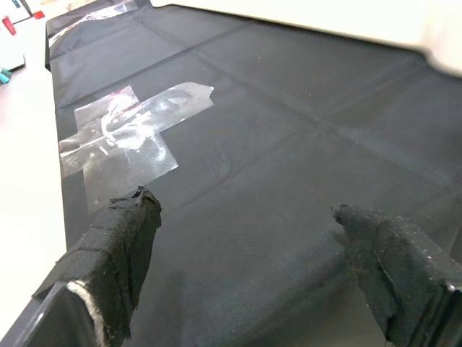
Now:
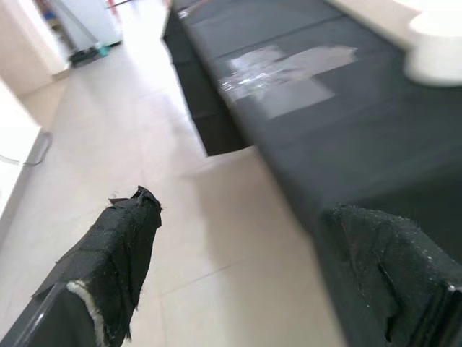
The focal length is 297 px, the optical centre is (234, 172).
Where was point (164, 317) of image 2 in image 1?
out of view
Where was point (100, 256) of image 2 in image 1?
on the gripper
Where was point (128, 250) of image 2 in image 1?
on the gripper
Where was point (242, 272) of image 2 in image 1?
hidden
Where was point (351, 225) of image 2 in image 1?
on the gripper
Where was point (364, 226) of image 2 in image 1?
on the gripper
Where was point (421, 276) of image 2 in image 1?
on the gripper
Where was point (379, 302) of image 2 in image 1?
on the gripper
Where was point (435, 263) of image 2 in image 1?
on the gripper
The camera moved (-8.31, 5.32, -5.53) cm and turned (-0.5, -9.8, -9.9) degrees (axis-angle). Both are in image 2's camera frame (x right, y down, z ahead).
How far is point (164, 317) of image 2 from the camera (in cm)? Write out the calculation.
Match in image 1: out of view, so can't triangulate
Depth by eye ≈ 85.5 cm
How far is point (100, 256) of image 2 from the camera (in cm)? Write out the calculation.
Match in image 1: it moves with the camera, so can't triangulate
Depth by eye ≈ 6.4 cm
